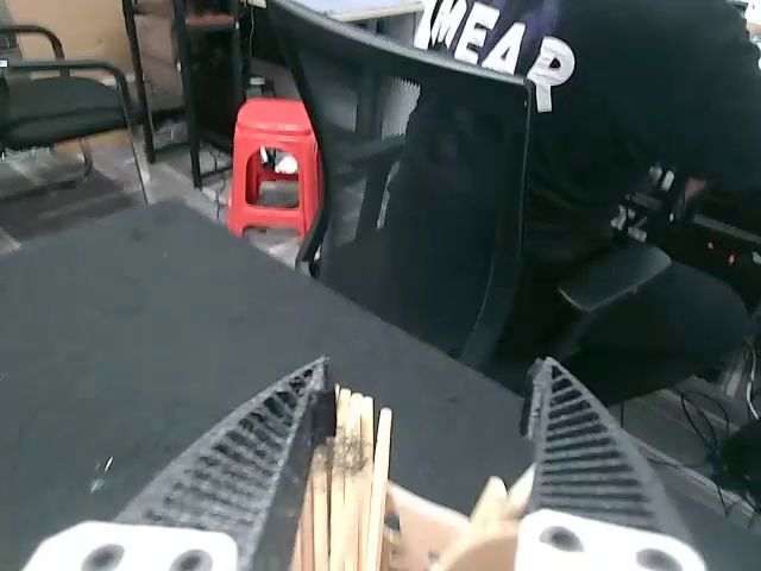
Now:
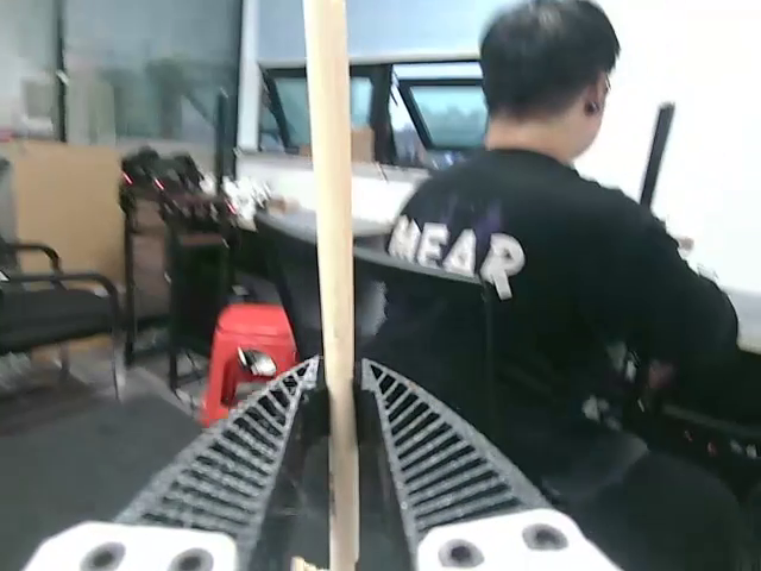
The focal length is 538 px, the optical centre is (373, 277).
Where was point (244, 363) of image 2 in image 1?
[266, 161]
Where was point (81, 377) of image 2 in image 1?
[106, 173]
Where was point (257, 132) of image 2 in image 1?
out of view
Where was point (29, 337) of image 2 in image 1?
[45, 131]
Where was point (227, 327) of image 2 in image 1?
[247, 124]
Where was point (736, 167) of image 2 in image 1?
out of view
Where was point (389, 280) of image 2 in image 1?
[422, 79]
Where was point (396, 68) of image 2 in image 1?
out of view
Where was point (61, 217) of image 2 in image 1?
out of view
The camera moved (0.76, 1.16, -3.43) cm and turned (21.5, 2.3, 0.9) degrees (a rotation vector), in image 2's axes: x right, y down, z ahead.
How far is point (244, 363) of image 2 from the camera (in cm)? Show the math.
Same point in image 1: (266, 161)
Lens distortion: small
With the camera's turn undone = (266, 161) rotated by (-21.5, -2.3, -0.9) degrees = (244, 367)
Shift in y = 367 - 363 = 4 px, too small to triangulate
Estimated depth ≈ 180.6 cm
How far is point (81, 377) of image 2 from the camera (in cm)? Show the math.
Same point in image 1: (106, 173)
Lens distortion: small
With the camera's turn undone = (106, 173) rotated by (-21.5, -2.3, -0.9) degrees = (78, 382)
Shift in y = 382 - 377 = 5 px, too small to triangulate
Estimated depth ≈ 204.4 cm
